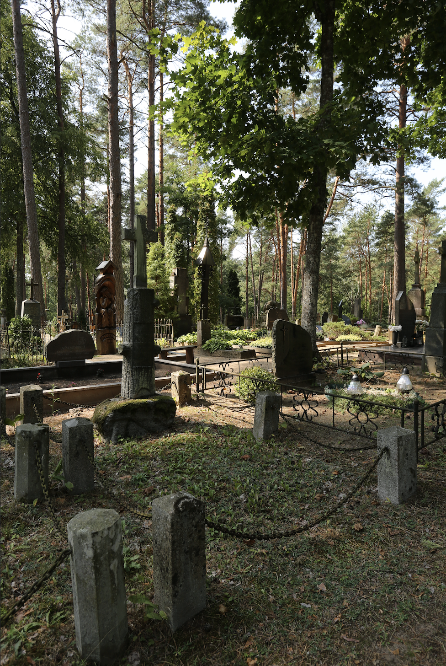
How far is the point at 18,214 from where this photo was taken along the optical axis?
848 inches

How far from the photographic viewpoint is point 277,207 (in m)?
9.14

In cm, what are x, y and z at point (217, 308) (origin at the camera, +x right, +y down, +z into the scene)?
(-34, -153, 2434)

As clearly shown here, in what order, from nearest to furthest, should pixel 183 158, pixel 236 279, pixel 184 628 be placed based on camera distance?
1. pixel 184 628
2. pixel 183 158
3. pixel 236 279

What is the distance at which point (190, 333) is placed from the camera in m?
18.8

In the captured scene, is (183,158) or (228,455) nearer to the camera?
(228,455)

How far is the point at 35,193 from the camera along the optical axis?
872 inches

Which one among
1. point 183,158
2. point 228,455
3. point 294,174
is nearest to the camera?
point 228,455

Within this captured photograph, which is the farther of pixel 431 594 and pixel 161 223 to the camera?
pixel 161 223

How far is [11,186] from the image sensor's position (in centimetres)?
2005

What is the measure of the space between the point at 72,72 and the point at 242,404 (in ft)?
80.2

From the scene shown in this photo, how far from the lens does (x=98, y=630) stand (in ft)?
6.86

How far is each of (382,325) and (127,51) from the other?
2514 cm

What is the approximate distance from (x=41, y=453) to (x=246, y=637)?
2.59 m

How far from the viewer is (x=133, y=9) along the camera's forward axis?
65.1 feet

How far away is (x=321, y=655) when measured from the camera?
2.26m

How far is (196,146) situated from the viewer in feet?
32.1

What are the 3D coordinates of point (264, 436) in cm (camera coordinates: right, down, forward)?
(62, 153, 562)

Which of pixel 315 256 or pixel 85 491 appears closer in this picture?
pixel 85 491

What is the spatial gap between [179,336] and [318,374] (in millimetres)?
11911

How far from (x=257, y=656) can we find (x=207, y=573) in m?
0.78

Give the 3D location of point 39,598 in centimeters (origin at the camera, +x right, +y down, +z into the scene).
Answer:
(-126, 183, 262)

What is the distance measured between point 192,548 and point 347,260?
143 feet
